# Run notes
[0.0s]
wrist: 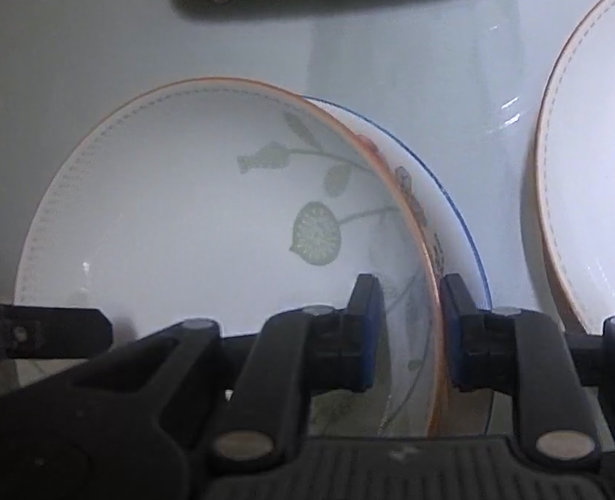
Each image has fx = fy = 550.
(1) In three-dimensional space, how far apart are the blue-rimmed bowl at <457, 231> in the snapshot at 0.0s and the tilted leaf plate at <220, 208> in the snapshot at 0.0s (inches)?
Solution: 3.5 inches
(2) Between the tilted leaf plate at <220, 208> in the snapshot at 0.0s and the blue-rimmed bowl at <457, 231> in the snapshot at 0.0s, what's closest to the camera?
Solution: the blue-rimmed bowl
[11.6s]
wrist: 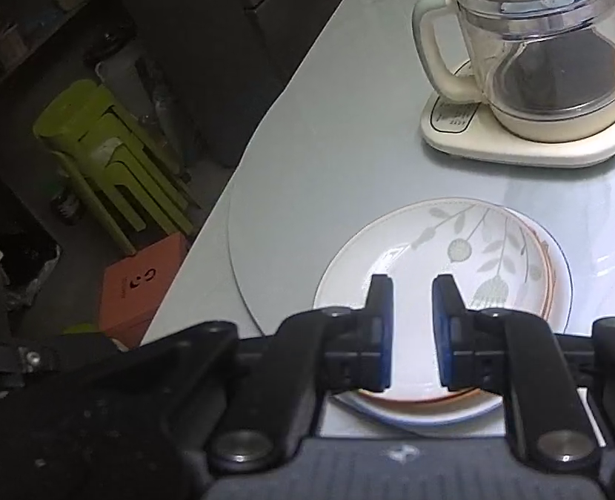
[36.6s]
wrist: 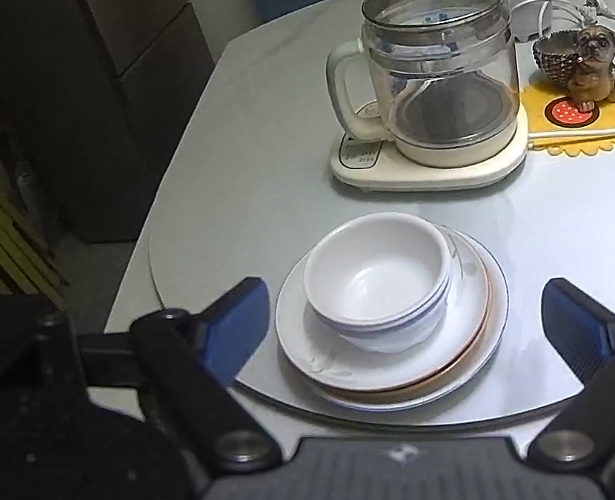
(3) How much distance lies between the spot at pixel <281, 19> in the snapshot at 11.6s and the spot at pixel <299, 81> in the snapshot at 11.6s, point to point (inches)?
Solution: 33.6 inches
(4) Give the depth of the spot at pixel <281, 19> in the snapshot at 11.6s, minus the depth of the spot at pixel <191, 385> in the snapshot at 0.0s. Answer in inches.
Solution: 57.7 inches
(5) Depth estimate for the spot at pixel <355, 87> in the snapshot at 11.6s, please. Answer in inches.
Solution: 28.8 inches
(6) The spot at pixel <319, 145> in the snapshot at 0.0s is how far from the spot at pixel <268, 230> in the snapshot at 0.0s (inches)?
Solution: 1.6 inches
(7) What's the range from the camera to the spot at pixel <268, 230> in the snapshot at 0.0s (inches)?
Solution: 7.7 inches
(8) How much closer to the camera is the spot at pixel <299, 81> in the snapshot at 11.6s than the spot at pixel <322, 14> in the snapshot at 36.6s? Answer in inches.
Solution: 11.7 inches
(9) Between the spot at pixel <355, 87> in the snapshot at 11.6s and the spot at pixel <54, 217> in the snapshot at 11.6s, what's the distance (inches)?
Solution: 74.7 inches
